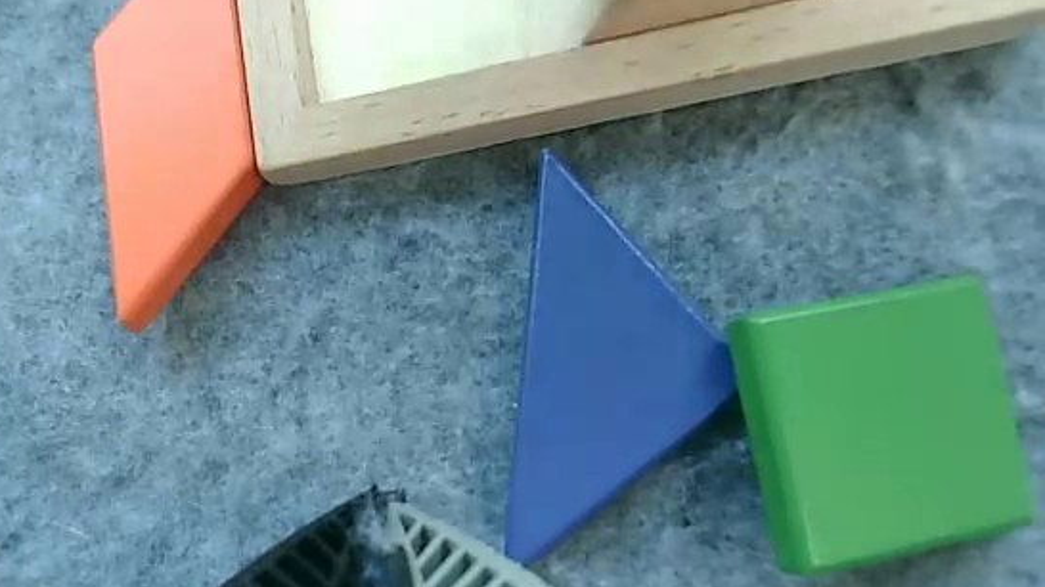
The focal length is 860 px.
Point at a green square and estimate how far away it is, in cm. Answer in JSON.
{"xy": [883, 423], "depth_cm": 11.2}
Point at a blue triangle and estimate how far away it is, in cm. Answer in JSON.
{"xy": [596, 379], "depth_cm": 12.6}
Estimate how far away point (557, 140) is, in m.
0.141
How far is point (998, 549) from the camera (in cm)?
12.2
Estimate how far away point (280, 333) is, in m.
0.146
